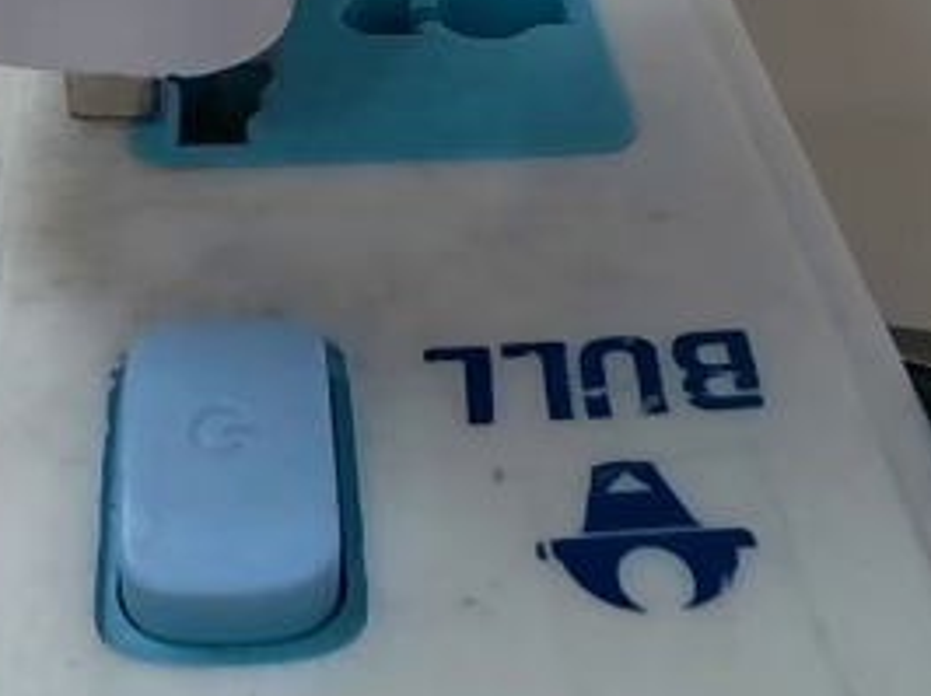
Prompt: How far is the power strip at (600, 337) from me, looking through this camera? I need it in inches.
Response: 3.0 in

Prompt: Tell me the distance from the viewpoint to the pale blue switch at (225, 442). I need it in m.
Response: 0.069 m

